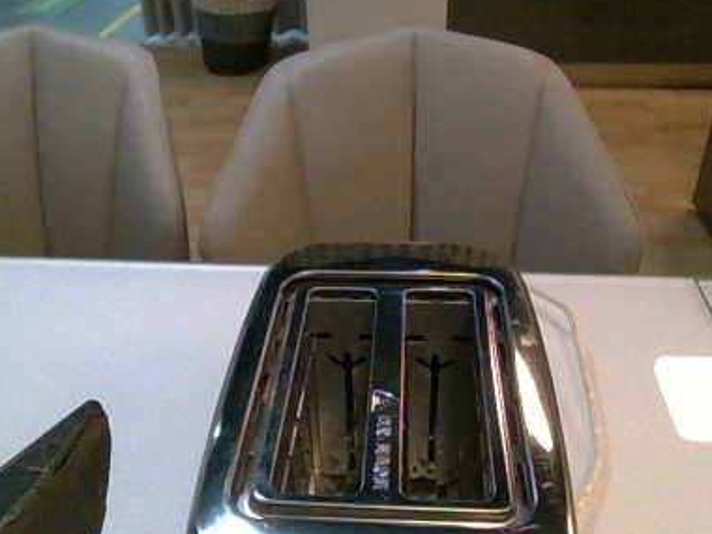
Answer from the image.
distance gripper fingertips→the toaster at (383, 463)?
22.0 centimetres.
